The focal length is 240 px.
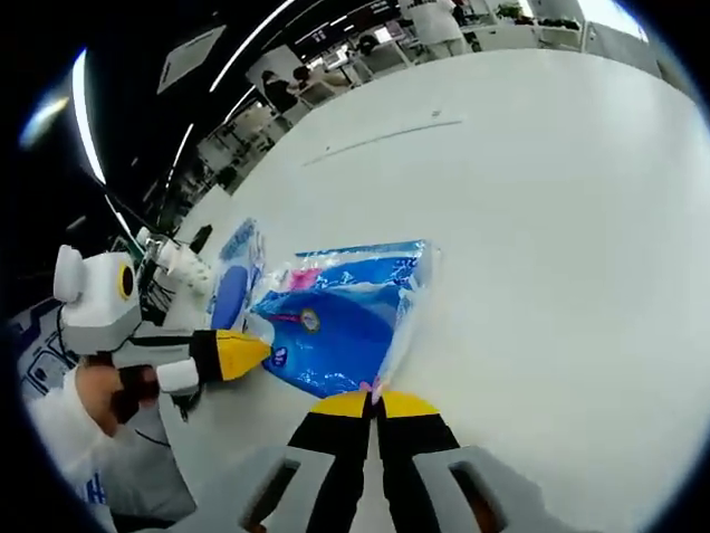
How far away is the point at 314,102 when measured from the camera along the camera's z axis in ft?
7.332

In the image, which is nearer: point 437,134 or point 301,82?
point 437,134

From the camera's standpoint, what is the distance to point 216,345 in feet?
0.479

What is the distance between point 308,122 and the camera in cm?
73.4

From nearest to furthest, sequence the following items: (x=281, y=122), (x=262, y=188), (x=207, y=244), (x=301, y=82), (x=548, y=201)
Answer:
(x=548, y=201) → (x=262, y=188) → (x=207, y=244) → (x=301, y=82) → (x=281, y=122)

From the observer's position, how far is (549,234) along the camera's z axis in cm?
10.4

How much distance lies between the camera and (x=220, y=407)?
0.184 metres

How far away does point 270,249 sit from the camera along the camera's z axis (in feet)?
0.930

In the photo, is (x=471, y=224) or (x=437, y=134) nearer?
(x=471, y=224)

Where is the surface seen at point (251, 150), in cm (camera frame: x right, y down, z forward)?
(-222.9, -248.7, 425.0)

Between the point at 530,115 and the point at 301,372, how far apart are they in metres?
0.331

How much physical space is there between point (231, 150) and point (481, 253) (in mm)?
5610

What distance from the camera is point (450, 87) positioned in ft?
0.992

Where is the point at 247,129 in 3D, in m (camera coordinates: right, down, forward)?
(-2.374, -2.989, 4.097)

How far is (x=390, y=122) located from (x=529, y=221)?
287 millimetres

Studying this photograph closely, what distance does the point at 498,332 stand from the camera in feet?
0.322

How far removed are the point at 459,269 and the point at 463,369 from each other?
0.058 meters

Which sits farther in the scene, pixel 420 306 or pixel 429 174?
pixel 429 174

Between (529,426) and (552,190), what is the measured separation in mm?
148

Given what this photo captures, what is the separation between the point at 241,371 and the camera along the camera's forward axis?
0.493 ft

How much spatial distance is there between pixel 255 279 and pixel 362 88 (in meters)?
0.788

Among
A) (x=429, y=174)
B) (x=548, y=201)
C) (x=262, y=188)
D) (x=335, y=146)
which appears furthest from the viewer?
(x=262, y=188)

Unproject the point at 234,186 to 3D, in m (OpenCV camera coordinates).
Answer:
(-2.521, -1.694, 4.271)
